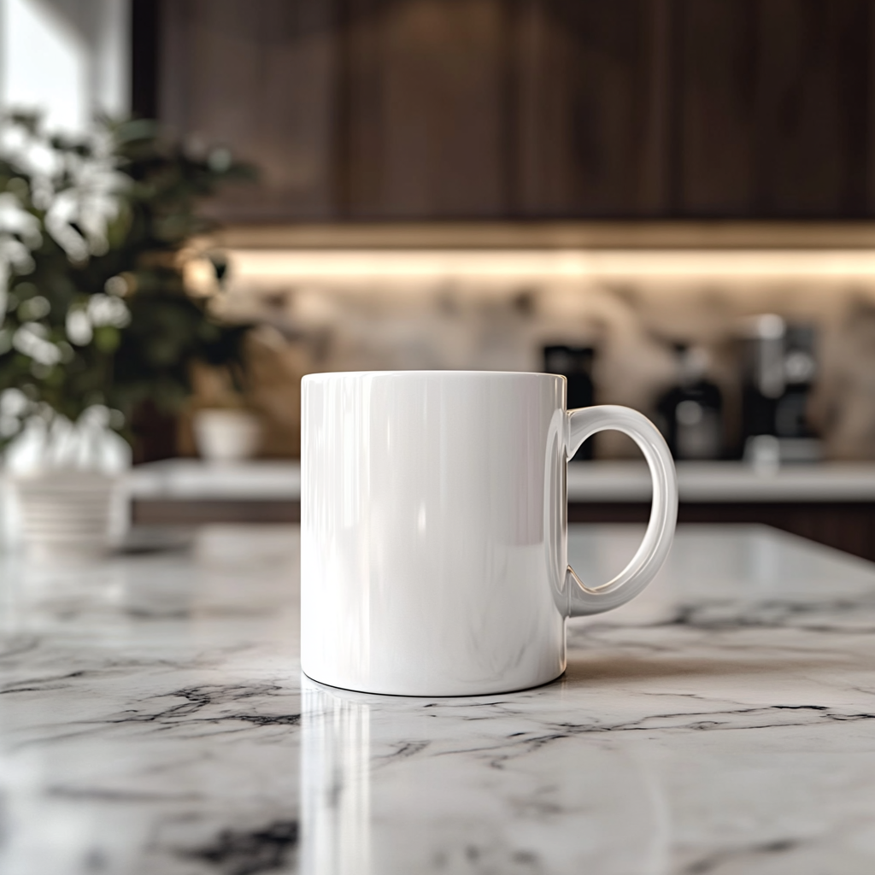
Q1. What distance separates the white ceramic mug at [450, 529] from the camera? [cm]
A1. 42.3 centimetres

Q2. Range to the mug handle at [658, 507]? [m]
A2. 0.449 metres

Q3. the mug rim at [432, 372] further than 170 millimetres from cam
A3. yes

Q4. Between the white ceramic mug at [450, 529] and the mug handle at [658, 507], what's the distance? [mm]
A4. 72 millimetres

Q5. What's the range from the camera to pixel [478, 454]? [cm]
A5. 42.5 centimetres

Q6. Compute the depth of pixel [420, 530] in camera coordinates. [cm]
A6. 42.3 centimetres

